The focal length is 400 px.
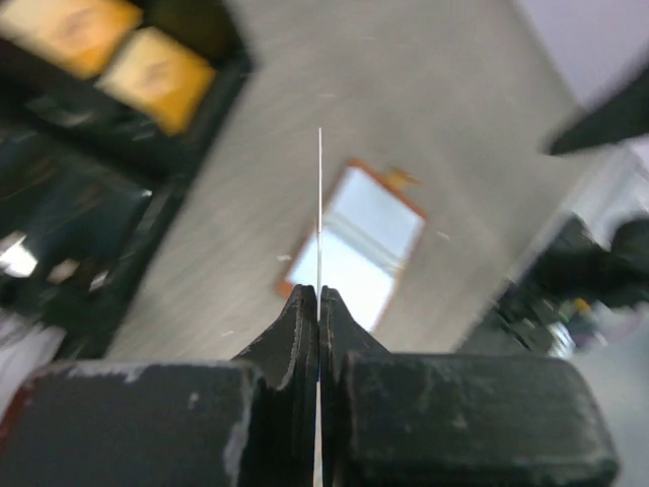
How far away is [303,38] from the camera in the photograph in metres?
0.400

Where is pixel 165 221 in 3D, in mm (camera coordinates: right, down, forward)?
(-113, -17, 282)

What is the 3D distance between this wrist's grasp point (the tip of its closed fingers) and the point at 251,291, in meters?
0.199

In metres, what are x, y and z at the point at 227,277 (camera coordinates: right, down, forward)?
(-0.081, 0.026, 0.331)

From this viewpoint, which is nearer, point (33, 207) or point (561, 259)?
point (33, 207)

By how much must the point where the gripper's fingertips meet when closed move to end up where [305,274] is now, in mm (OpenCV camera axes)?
(-14, 7, 206)

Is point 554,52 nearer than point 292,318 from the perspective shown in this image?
No

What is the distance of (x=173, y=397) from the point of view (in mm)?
31

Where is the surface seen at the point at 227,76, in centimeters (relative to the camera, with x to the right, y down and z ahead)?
(-7.8, -13.4, 31.5)

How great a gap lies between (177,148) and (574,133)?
0.242m

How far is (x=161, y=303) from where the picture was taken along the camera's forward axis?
0.307m

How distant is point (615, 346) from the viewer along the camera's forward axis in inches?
21.20

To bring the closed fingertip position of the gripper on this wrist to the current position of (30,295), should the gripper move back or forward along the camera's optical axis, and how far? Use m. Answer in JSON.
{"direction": "forward", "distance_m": 0.058}

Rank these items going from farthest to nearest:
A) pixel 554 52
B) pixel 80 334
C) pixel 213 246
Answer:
pixel 554 52
pixel 213 246
pixel 80 334

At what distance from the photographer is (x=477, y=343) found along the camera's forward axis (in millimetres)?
433

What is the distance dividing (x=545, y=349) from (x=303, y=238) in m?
0.325

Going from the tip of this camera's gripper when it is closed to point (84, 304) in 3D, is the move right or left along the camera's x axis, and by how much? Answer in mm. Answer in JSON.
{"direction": "left", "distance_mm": 138}

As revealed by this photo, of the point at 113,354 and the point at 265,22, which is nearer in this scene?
the point at 113,354

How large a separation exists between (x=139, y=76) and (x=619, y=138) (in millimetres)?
339

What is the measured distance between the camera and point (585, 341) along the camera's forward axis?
511 millimetres

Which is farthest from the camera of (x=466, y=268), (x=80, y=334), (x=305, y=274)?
(x=466, y=268)

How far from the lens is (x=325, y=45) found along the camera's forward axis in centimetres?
41.0

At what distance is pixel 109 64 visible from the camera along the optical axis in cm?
30.1

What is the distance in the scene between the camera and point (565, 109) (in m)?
0.571

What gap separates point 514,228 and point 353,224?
23.1 cm

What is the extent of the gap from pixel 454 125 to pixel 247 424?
0.492 metres

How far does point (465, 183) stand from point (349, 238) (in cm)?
17.8
